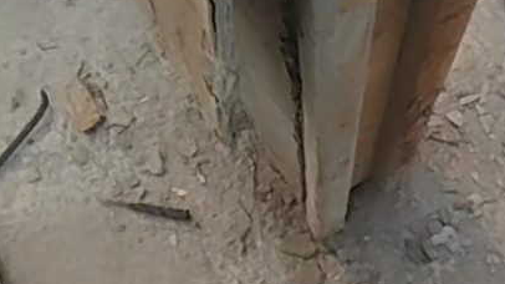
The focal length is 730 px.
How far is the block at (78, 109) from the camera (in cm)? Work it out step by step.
Opposite edges: (69, 81), (94, 130)
Physical span ≈ 11.3 cm
Span in the image = √((94 − 69)² + (130 − 81)²) = 55 px
Distance from the camera = focal length × physical span / span in the image = 730 × 11.3 / 55 = 150.0 cm
